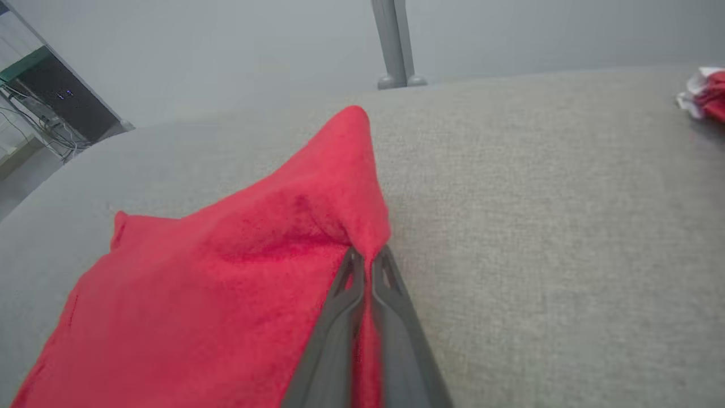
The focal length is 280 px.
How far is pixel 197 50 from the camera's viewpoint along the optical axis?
25.48 inches

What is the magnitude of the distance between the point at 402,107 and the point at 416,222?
0.14 meters

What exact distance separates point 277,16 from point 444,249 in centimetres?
61.4

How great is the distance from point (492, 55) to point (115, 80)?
1014 mm

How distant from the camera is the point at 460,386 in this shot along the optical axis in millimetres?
106

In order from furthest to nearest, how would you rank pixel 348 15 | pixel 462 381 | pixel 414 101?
1. pixel 348 15
2. pixel 414 101
3. pixel 462 381

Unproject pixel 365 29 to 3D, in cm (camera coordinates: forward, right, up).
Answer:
(51.1, 0.9, 36.5)

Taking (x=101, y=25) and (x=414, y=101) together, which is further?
(x=101, y=25)

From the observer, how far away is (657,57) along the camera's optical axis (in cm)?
38.0

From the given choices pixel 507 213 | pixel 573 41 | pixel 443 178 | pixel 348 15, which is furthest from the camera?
pixel 348 15

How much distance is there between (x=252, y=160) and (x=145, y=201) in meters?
0.11

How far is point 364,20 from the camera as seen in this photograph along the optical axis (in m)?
0.50

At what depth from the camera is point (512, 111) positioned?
0.684ft

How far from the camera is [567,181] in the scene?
152 mm

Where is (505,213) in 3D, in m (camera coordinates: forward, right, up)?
(0.148, 0.078, 0.007)

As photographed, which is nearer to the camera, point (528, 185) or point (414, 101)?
point (528, 185)

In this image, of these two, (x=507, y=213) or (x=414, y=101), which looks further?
(x=414, y=101)

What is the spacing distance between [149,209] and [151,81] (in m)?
0.76

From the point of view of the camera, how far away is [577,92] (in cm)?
20.9

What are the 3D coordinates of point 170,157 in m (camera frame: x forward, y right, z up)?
(0.320, -0.219, 0.080)

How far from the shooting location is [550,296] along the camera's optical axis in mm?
117

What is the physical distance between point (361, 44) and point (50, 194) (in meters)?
0.56

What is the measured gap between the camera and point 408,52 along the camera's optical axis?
19.98 inches
